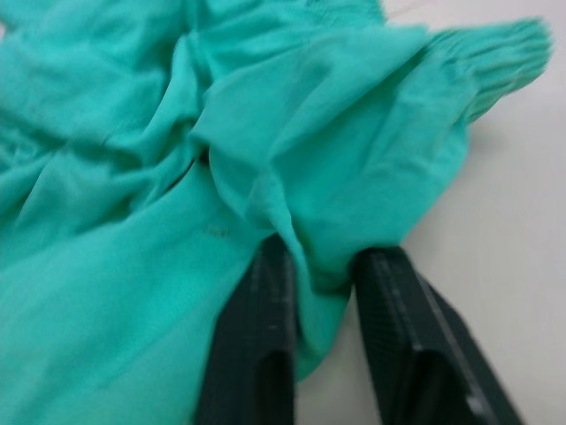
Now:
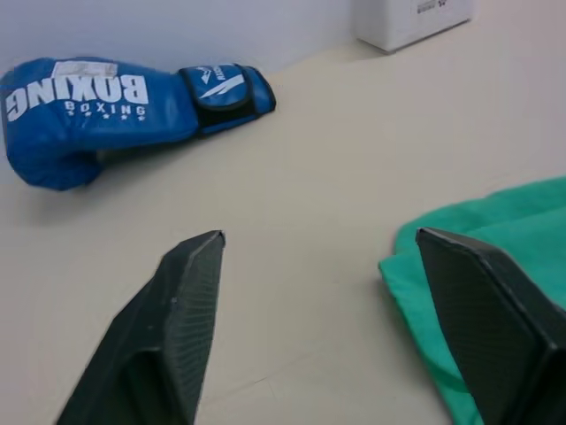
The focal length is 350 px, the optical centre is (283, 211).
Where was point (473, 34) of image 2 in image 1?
out of view
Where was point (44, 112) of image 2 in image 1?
out of view
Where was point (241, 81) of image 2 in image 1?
out of view
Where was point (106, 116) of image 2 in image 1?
out of view
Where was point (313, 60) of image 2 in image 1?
out of view
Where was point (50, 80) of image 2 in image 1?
out of view
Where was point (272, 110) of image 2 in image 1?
out of view
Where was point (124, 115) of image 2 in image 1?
out of view
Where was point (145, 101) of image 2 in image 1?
out of view
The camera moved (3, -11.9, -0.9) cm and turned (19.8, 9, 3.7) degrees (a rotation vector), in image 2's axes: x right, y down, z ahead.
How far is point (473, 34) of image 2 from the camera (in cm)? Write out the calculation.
In image 1: out of view, so can't triangulate
Depth ≈ 39.5 cm
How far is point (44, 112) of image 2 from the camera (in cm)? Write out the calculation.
In image 1: out of view, so can't triangulate
Depth ≈ 30.7 cm
